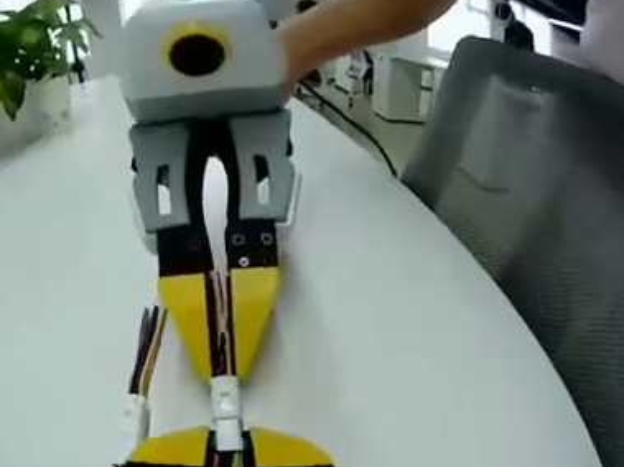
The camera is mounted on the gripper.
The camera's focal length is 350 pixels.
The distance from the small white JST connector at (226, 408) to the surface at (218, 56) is 0.141 m.
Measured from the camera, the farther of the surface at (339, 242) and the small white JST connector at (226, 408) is the surface at (339, 242).
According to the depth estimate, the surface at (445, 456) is 0.120 m from the camera.
